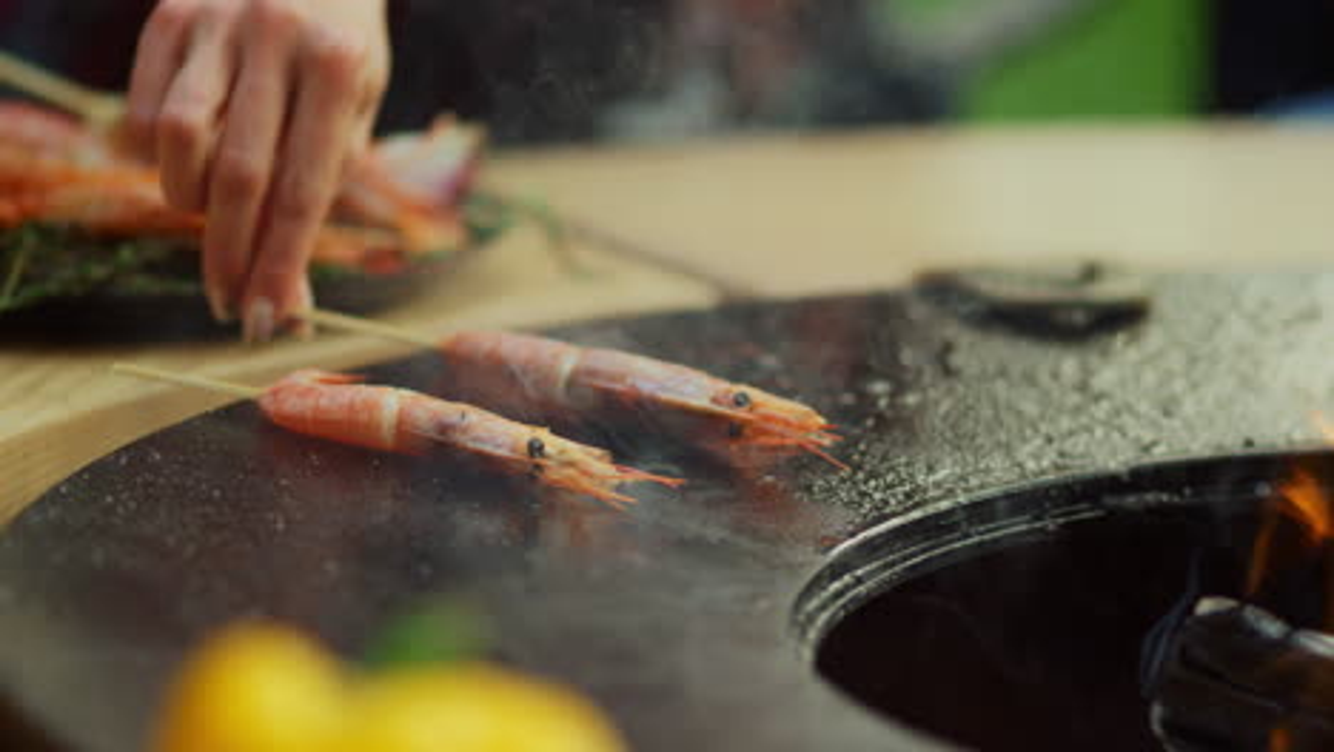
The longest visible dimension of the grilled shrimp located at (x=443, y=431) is 14.3 centimetres.
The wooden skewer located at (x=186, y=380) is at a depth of 73.3 centimetres.
